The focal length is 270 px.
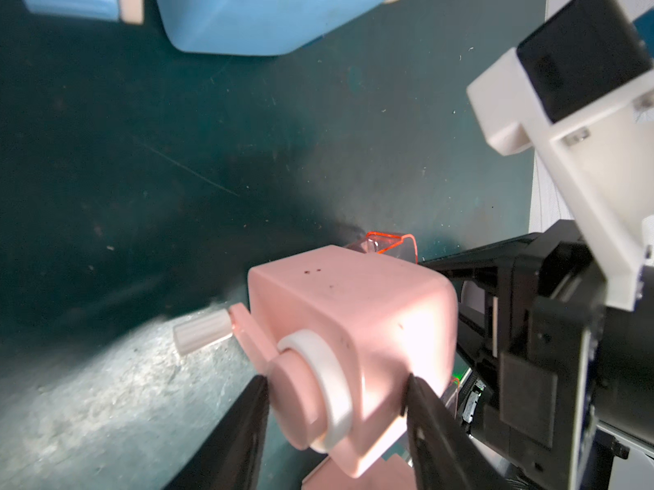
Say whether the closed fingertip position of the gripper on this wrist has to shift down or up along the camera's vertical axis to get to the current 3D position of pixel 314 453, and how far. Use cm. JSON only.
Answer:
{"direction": "down", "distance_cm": 8.2}

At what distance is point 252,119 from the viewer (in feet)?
0.407

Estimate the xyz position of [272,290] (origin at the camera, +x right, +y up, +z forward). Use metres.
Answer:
(-0.022, -0.017, 0.111)

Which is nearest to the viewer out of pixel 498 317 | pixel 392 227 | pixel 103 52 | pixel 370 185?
pixel 103 52

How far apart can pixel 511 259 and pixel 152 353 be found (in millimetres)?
150

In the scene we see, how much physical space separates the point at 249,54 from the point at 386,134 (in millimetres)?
98

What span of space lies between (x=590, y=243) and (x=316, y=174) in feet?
0.385

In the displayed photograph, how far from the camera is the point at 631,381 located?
89 millimetres

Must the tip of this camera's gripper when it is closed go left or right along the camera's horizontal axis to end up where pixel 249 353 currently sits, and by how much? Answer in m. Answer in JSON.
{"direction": "left", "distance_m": 0.033}

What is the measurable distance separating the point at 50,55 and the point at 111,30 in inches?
0.74

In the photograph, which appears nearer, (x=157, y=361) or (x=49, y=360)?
(x=49, y=360)

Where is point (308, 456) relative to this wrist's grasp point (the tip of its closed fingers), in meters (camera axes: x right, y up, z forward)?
(-0.015, -0.081, 0.087)

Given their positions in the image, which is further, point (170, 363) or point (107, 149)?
point (170, 363)

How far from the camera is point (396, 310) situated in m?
0.090

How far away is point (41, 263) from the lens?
90 mm

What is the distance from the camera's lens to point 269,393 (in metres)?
0.094

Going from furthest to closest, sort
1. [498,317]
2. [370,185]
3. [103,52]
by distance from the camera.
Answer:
[370,185] → [498,317] → [103,52]

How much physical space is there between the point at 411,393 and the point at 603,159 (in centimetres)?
9.3

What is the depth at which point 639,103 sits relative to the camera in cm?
7.6

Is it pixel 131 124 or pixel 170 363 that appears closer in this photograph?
pixel 131 124

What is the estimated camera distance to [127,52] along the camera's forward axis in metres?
0.094

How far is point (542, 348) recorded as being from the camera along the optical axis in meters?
0.086

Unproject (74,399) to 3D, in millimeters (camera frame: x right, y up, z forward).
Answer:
(-89, -51, 101)

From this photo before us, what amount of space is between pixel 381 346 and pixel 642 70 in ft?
0.333

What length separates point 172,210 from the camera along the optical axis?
11.0cm

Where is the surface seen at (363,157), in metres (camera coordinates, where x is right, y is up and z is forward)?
(0.023, 0.052, 0.172)

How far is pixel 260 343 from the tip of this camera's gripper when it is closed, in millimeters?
32
